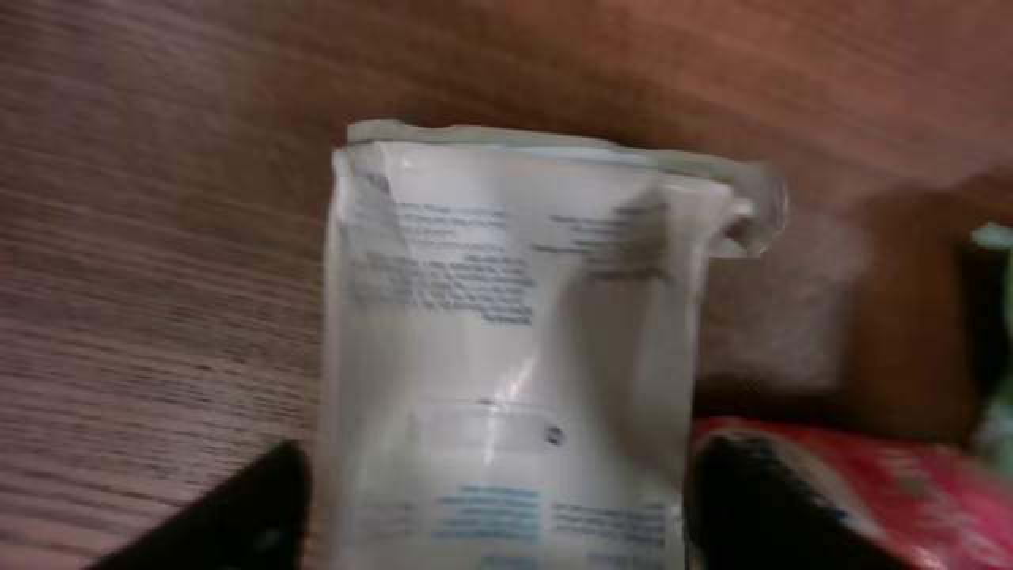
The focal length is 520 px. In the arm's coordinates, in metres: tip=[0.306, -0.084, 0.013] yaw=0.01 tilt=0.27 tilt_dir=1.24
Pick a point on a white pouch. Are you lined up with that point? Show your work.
White pouch: at (518, 254)
Where the gripper would land: (501, 456)
Gap right in the image ≈ 0.003 m
Gap up in the image ≈ 0.039 m
Image right, in the arm's axes = (cos(yaw), sin(yaw)) = (cos(0.01), sin(0.01)) = (1.000, 0.010)
Image up, in the arm's axes = (-sin(yaw), cos(yaw)) = (-0.010, 1.000)
Move = gap right · image right + gap up · image up = 0.003 · (1.000, 0.010) + 0.039 · (-0.010, 1.000) = (0.003, 0.039) m
Goal = tip + move = (0.306, -0.084) + (0.003, 0.039) = (0.309, -0.045) m
Distance to move = √(0.003² + 0.039²) = 0.039 m
Lined up (within 0.02 m)? 0.039 ≥ 0.02, so no
